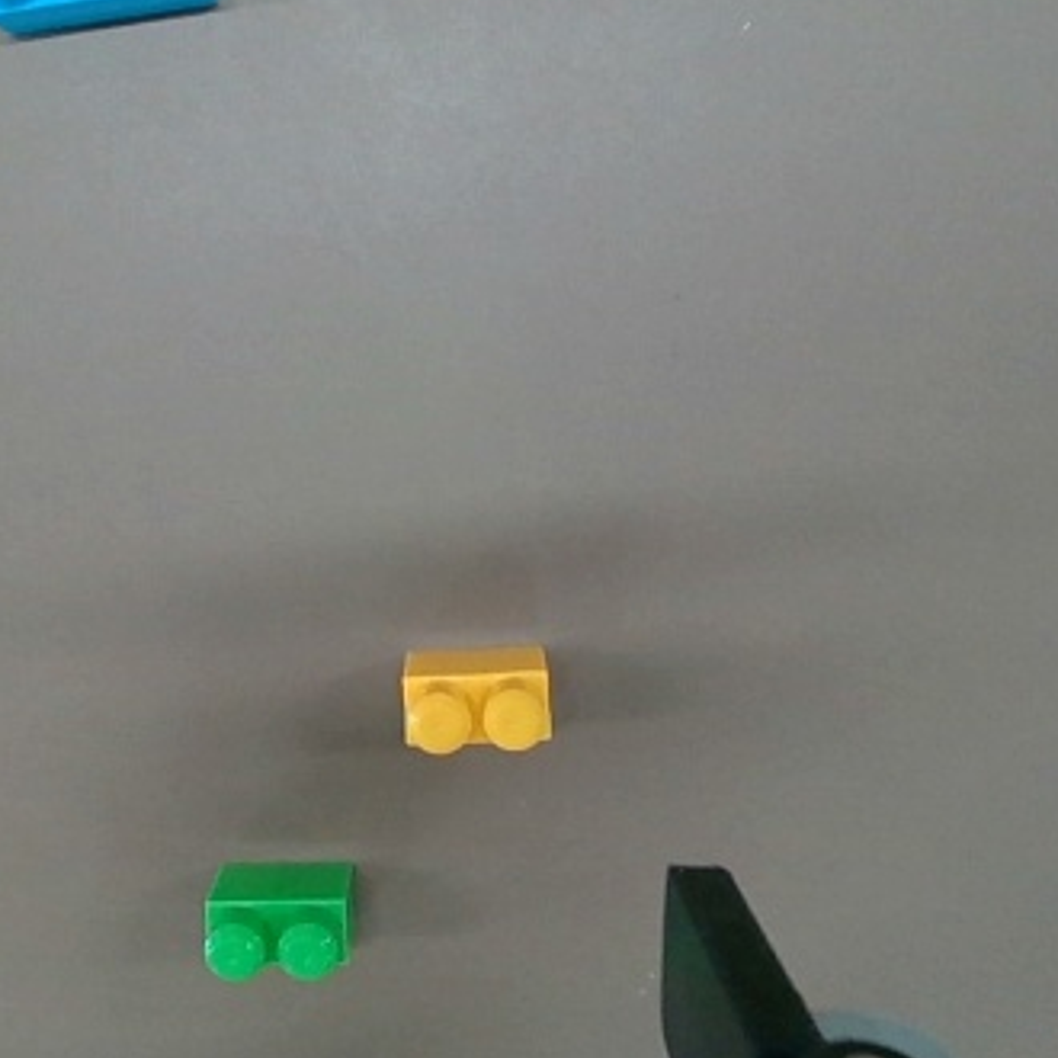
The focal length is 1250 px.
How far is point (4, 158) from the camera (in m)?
0.546
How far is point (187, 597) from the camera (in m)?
0.570
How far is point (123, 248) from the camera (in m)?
0.549
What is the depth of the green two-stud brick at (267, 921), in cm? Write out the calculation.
True size ≈ 6.7 cm
Edges: (202, 924), (353, 919)
Size in pixels = √((353 - 202)² + (924 - 919)²) = 151 px
Distance from the camera = focal length × true size / size in pixels = 1250 × 6.7 / 151 = 55.5 cm
